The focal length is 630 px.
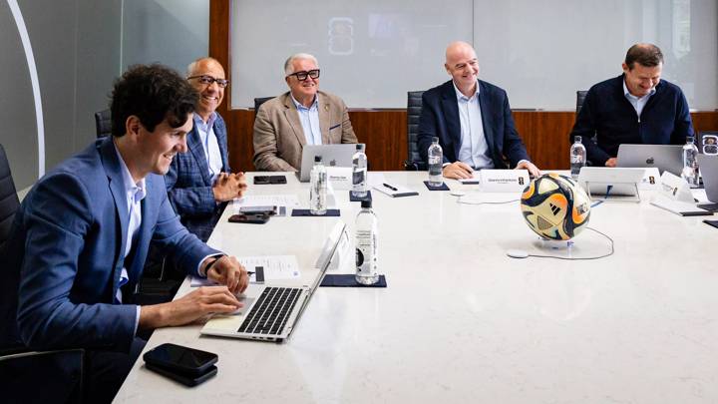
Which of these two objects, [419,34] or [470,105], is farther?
[419,34]

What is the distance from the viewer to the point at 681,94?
4.02m

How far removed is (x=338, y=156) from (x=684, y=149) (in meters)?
1.81

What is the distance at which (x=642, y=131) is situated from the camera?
4.05 meters

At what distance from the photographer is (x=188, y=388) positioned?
43.1 inches

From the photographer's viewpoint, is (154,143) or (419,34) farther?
(419,34)

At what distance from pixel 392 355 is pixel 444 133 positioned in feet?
9.93

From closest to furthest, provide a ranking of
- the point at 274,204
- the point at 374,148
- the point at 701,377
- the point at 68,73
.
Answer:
the point at 701,377 → the point at 274,204 → the point at 68,73 → the point at 374,148

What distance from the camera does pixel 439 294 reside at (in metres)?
1.59

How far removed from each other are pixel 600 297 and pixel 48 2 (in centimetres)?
367

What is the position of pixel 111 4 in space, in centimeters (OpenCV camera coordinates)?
(-187, -149, 475)

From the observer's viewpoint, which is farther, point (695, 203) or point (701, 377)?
point (695, 203)

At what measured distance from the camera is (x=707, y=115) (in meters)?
5.52

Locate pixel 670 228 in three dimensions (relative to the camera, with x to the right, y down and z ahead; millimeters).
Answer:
(1156, 100, 2332)

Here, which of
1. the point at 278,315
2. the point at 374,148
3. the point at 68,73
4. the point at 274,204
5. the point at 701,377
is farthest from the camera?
the point at 374,148

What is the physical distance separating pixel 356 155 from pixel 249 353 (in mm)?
2003

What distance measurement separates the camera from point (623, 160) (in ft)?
10.6

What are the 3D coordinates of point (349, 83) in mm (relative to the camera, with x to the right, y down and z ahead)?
(-83, -1045, 5535)

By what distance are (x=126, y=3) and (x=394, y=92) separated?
2.31 metres

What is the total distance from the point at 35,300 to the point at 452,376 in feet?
2.88

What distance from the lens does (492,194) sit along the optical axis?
9.99ft

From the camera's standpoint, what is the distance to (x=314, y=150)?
3.26m

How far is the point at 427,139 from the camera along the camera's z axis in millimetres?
4051
